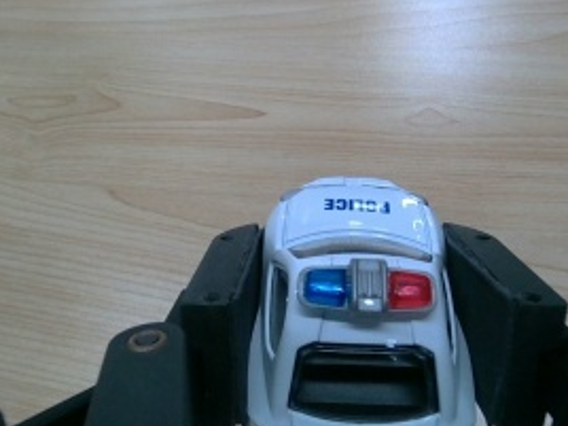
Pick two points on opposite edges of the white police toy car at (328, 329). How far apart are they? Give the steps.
Real size ≈ 3.7 cm
Endpoints: (255, 329), (458, 329)
Size in the image = 458 - 255 = 203 px
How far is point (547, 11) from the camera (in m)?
0.23
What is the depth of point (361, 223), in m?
0.09
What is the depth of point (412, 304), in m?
0.08
